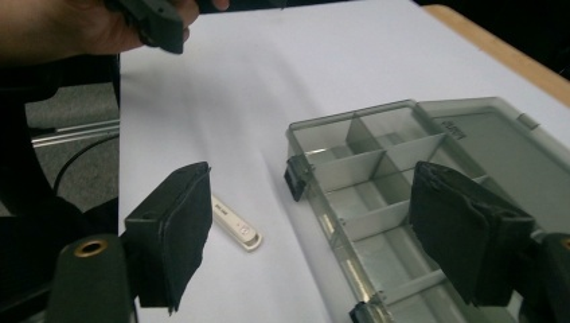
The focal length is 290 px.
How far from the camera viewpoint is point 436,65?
0.399 m

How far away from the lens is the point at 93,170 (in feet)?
3.626

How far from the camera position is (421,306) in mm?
195

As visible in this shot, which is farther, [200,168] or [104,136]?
[104,136]

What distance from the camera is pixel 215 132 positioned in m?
0.294

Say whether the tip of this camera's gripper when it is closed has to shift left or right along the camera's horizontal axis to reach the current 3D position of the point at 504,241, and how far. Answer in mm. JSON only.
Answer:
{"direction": "right", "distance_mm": 40}

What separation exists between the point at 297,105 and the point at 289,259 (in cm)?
17.7

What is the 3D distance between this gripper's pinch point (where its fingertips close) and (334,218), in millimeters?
89

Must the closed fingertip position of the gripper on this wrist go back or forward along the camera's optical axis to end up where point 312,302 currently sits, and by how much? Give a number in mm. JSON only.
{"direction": "forward", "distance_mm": 83}

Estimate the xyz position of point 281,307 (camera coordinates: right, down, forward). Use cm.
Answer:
(-0.1, 9.6, 19.2)

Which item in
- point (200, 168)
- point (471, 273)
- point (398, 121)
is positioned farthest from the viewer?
point (398, 121)

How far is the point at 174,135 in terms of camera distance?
0.946 ft

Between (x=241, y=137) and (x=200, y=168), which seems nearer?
(x=200, y=168)

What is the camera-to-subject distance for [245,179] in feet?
0.846

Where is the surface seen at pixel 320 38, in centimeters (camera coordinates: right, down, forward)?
(5.4, -18.3, 43.0)

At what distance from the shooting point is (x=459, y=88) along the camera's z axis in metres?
0.365

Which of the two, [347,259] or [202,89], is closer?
[347,259]

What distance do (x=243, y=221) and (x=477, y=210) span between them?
0.576ft

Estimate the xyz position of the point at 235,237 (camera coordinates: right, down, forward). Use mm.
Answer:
(-36, 56, 217)

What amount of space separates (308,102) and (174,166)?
161 mm

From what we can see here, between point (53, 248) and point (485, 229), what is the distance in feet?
1.054

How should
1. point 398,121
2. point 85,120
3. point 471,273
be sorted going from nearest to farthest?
1. point 471,273
2. point 398,121
3. point 85,120

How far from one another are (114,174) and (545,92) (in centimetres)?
122.7

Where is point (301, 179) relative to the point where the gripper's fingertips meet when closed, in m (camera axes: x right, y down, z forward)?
(0.005, 0.005, 0.112)

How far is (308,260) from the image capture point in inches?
8.41

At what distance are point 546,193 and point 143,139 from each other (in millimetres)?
380

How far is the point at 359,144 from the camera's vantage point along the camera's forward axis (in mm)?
266
